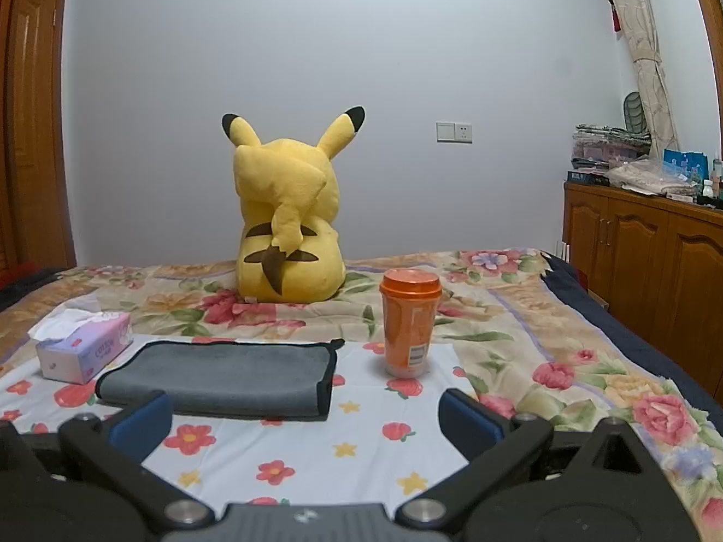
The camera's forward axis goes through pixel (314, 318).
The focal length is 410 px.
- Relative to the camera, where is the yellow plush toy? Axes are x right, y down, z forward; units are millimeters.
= (-45, -233, 778)
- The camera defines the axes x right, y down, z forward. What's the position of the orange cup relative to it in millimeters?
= (124, -6, 483)
